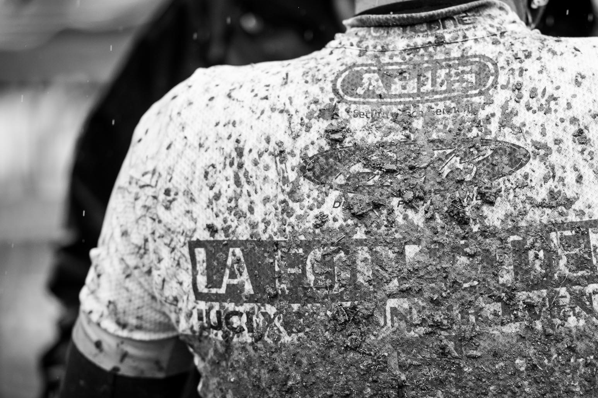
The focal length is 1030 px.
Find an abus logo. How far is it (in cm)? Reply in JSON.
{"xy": [417, 80], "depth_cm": 76.0}
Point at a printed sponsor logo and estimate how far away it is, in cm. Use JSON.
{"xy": [490, 264], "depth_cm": 73.5}
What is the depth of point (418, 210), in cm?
74.0
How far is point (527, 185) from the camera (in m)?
0.73
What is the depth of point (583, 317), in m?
0.73
